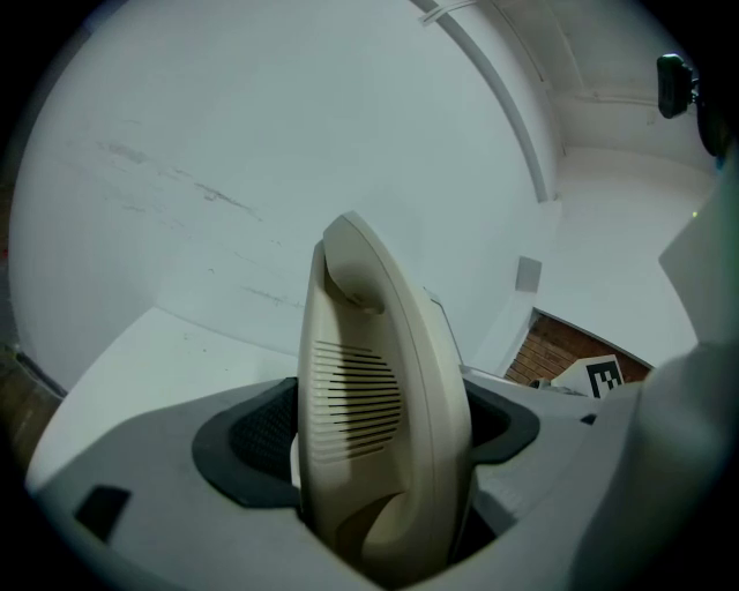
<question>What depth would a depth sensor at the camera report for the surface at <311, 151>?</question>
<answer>29.9 cm</answer>
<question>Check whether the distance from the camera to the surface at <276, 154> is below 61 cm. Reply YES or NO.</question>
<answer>YES</answer>
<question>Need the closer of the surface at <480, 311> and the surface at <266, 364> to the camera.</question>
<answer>the surface at <266, 364></answer>
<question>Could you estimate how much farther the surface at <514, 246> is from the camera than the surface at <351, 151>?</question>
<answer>48.3 cm</answer>
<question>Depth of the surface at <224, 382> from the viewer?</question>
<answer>24.4 cm</answer>
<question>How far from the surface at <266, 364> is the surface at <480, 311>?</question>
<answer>95.5 cm</answer>
